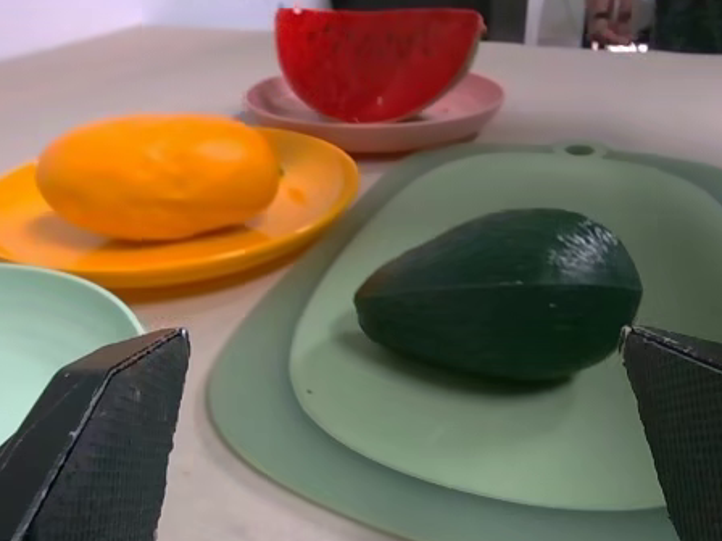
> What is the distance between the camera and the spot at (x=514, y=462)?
17.4 centimetres
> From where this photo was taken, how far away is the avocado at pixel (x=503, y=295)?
19.0 centimetres
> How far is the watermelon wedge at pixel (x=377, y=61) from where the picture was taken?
45.6 centimetres
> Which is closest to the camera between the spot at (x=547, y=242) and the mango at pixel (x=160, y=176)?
The spot at (x=547, y=242)
